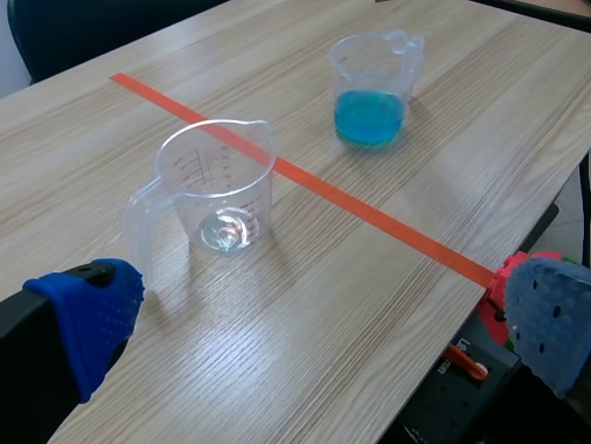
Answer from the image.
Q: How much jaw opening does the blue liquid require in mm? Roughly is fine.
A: 72
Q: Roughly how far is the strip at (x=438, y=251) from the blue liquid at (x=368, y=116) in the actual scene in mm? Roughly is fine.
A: 165
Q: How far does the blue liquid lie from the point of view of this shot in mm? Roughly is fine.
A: 473
